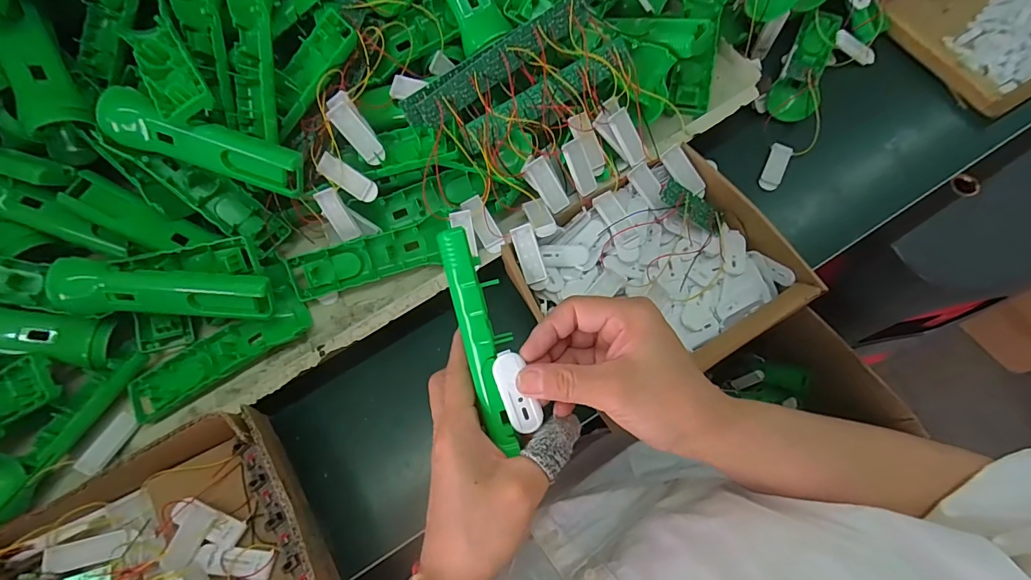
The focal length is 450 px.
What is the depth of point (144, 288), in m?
0.363
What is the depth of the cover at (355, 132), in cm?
40.4
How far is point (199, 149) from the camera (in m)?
0.374
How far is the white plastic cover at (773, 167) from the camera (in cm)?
49.3
